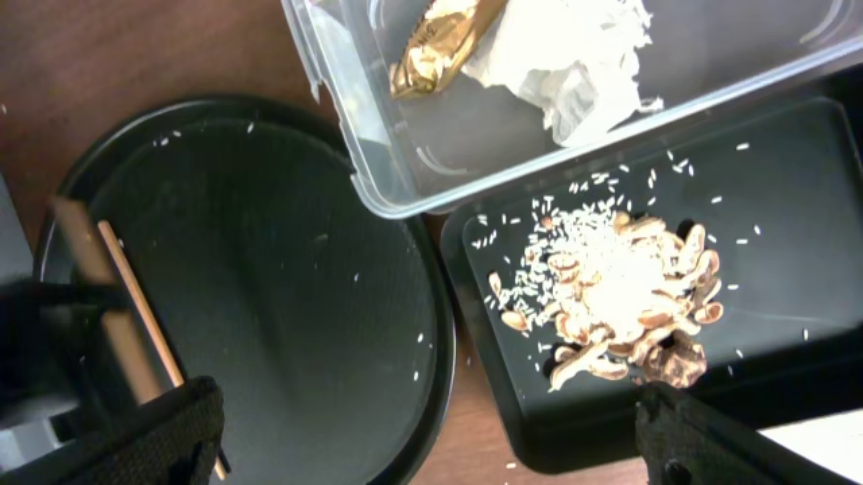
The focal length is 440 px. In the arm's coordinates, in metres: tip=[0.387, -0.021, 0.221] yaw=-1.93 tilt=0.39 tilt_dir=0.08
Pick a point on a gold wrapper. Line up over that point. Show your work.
Gold wrapper: at (456, 20)
Spot straight below the gripper: (484, 266)
Gap right in the picture: about -0.018 m
Gap up in the picture: about 0.162 m
Picture right, in the arm's axes = (cos(yaw), sin(yaw)) = (cos(-1.93), sin(-1.93)) = (-0.352, -0.936)
Picture up, in the arm's axes = (-sin(yaw), cos(yaw)) = (0.936, -0.352)
Move = gap right * picture right + gap up * picture up = -0.018 * (-0.352, -0.936) + 0.162 * (0.936, -0.352) = (0.158, -0.040) m
Goal = tip + move = (0.387, -0.021) + (0.158, -0.040) = (0.545, -0.061) m
Distance to move = sqrt(0.158^2 + (-0.040)^2) = 0.163 m
Lined up before moving (within 0.02 m)? 0.163 >= 0.02, so no
